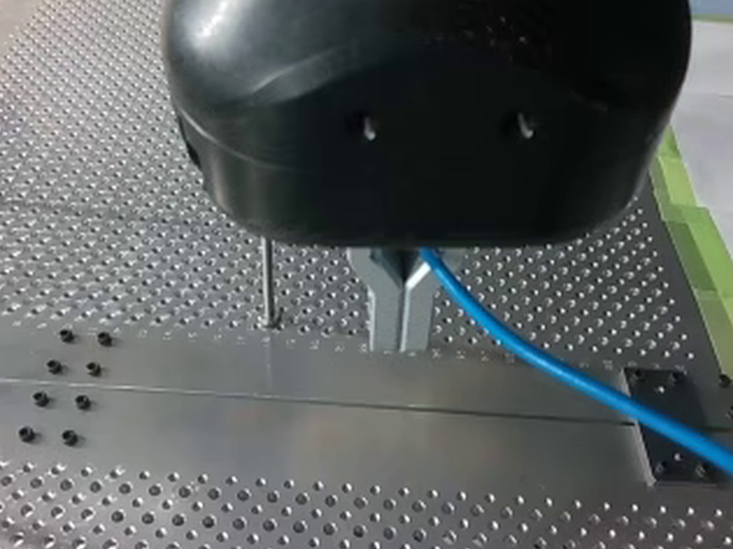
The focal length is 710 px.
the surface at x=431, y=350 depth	58 cm
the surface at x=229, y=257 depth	63 cm
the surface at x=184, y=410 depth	52 cm
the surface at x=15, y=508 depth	46 cm
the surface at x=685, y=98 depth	88 cm
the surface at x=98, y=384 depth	53 cm
